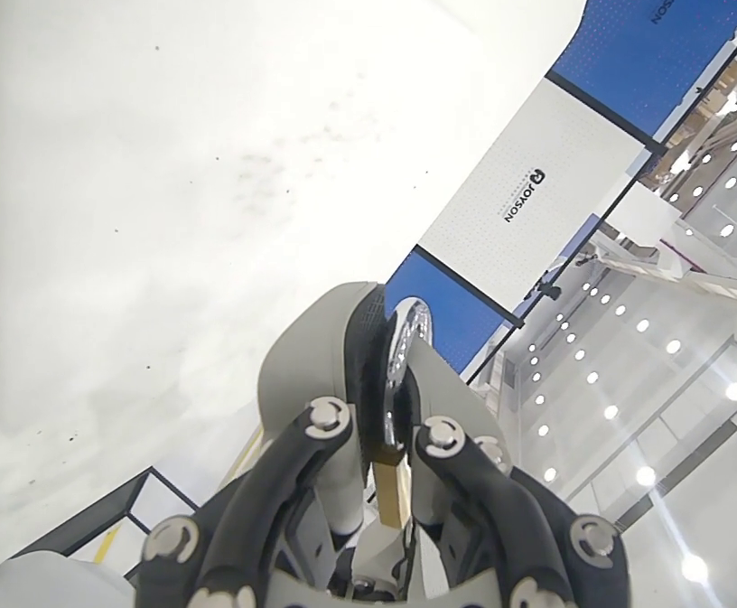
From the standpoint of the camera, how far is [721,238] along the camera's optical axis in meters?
5.40

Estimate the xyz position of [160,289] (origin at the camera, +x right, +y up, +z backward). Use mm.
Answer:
(-95, 7, -202)

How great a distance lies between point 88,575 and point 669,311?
7205 millimetres

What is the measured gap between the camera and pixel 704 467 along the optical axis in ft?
14.08

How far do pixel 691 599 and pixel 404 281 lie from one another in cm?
411.2

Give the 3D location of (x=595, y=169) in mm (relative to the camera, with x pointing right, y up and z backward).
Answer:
(1600, 952, -2976)

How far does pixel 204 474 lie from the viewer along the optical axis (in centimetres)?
356.9

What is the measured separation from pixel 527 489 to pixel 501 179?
134.25 inches

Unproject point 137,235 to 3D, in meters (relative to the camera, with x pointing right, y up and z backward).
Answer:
(-0.086, 0.026, -0.166)

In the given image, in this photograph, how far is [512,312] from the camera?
11.061 ft

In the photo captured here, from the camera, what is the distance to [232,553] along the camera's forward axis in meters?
0.07

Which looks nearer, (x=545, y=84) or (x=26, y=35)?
(x=26, y=35)

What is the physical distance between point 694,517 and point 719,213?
161.02 inches

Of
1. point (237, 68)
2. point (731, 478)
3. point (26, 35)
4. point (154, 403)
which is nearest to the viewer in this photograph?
point (26, 35)

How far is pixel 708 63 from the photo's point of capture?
2623mm

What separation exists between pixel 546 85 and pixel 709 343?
416.4cm

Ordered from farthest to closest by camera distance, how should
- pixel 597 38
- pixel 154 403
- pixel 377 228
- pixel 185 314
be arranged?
1. pixel 597 38
2. pixel 377 228
3. pixel 154 403
4. pixel 185 314

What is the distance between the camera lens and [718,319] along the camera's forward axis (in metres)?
5.12

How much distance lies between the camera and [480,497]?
7.8 cm

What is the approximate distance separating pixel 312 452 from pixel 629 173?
3555 millimetres

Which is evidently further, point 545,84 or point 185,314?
point 545,84

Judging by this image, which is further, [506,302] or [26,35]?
[506,302]

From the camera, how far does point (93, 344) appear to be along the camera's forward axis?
0.19 meters
